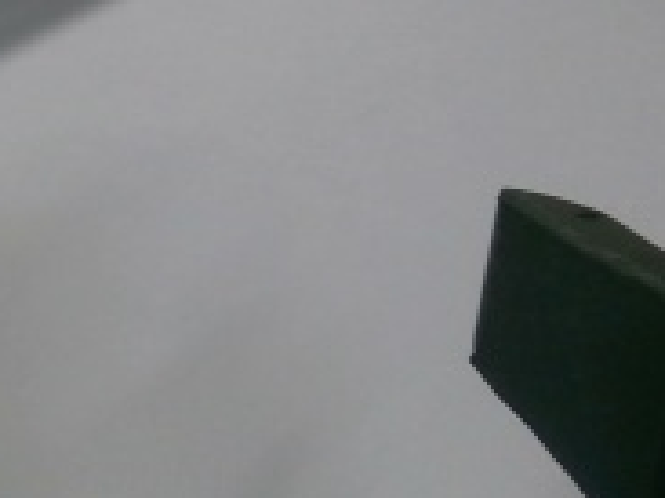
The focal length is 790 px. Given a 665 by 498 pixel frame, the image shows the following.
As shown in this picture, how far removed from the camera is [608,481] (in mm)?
96

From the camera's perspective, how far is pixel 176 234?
213 mm

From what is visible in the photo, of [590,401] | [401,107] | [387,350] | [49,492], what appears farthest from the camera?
[401,107]

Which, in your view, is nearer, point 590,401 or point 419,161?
point 590,401

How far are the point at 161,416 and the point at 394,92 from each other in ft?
0.44

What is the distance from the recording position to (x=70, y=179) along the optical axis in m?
0.22

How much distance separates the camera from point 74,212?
0.21 metres

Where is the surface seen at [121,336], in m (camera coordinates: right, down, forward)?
(-0.053, 0.022, 0.192)

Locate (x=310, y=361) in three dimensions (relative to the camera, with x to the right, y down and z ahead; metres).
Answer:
(-0.006, 0.028, 0.200)

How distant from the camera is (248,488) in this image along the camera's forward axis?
0.18 metres

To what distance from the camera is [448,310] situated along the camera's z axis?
21.8cm

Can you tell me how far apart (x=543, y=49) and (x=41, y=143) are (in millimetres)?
173

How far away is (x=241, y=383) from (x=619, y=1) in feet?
0.69

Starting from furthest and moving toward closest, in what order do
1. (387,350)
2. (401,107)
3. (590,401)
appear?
(401,107), (387,350), (590,401)

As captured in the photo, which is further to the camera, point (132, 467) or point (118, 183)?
point (118, 183)

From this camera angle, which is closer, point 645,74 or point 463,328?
point 463,328

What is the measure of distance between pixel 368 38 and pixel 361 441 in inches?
5.67

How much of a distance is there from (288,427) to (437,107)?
0.12 meters

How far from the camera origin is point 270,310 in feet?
0.68

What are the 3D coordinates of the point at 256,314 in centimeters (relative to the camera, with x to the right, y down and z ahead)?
(-2.0, 1.7, 20.5)

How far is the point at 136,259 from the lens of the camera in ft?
0.68

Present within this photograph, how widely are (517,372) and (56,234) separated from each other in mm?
137

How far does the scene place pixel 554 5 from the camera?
304 mm
